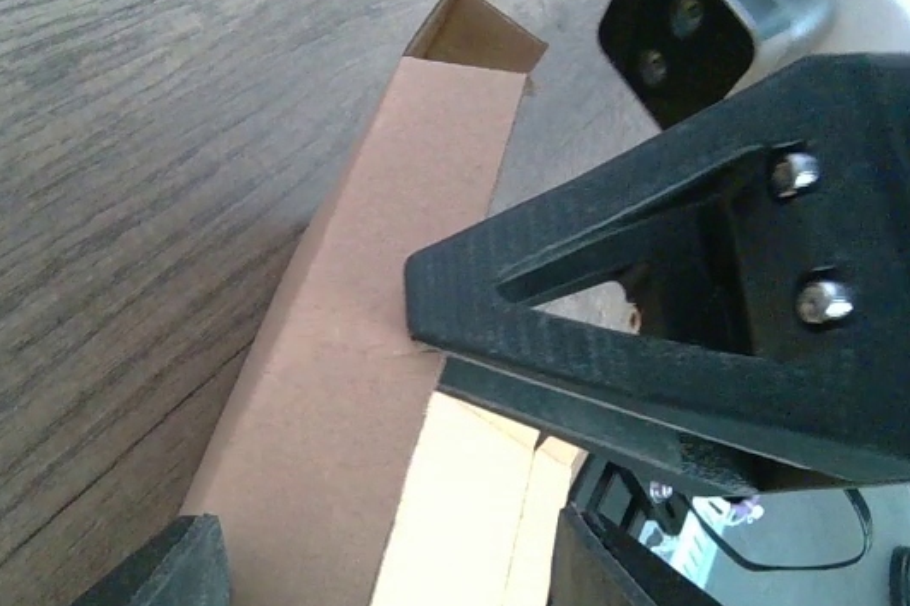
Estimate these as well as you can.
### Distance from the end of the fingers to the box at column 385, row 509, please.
0.9 centimeters

